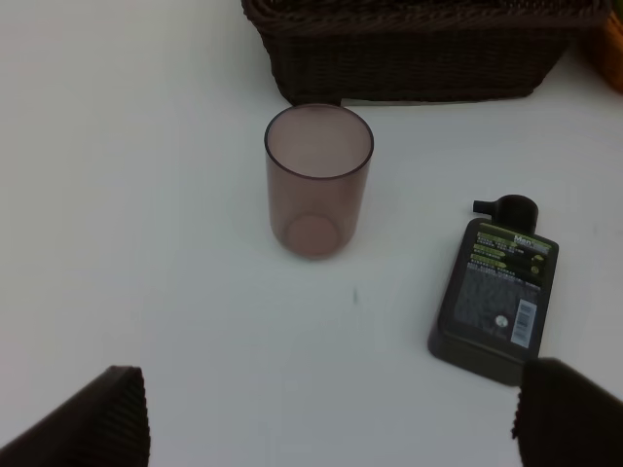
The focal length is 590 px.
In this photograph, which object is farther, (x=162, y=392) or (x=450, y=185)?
(x=450, y=185)

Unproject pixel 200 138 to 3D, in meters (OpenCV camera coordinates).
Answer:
(-0.099, -0.084, 0.500)

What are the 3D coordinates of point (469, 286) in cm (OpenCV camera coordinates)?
(10.0, 3.2, 38.9)

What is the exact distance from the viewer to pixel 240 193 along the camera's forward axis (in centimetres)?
47.0

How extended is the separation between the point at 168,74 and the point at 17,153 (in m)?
0.148

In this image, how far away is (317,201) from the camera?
37.2cm

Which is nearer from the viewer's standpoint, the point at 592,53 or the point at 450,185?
the point at 450,185

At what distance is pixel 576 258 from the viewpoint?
44.9 cm

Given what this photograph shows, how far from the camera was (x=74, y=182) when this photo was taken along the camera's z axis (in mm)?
467

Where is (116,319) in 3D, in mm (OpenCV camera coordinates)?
(-136, 55, 403)

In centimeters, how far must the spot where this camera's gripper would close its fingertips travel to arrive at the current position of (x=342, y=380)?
27.0

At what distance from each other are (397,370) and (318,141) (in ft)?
0.539

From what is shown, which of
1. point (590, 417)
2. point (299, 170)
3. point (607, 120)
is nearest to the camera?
point (590, 417)

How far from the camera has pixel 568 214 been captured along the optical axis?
473 mm

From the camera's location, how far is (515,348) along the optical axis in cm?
36.5

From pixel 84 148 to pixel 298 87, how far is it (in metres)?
0.184

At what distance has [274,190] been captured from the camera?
0.387 meters

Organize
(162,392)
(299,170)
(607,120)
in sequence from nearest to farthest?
(162,392)
(299,170)
(607,120)

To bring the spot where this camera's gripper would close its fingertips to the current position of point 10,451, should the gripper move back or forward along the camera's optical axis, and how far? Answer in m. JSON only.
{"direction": "back", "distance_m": 0.037}

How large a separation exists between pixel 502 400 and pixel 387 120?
259 millimetres

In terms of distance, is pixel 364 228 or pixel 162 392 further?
pixel 364 228

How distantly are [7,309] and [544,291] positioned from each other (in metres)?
0.359

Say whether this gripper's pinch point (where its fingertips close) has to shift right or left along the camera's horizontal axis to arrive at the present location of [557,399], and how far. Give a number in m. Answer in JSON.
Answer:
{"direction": "right", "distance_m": 0.039}

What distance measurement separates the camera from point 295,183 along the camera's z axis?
361mm

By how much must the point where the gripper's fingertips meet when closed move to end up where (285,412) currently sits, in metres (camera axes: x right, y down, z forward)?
(-0.023, 0.079, 0.249)

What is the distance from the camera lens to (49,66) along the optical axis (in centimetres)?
54.0

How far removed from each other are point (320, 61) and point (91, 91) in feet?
0.682
